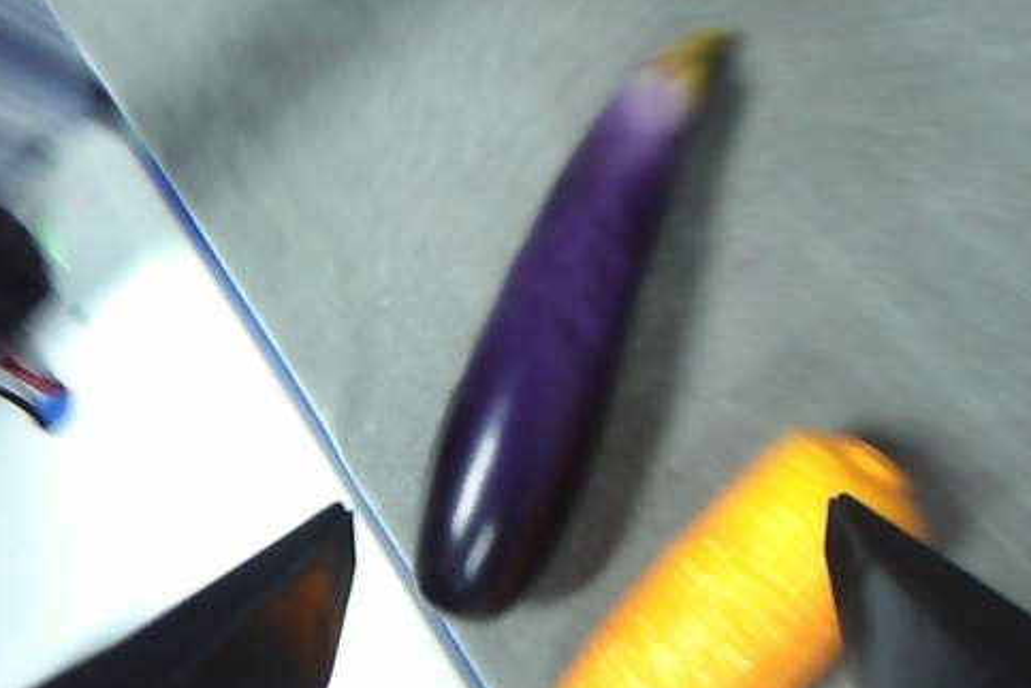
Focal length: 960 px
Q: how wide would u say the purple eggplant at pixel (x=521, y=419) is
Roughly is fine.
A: 4 centimetres
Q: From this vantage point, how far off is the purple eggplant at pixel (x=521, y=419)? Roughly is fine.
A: 27 centimetres
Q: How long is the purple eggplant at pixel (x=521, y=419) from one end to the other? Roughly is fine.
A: 18 centimetres
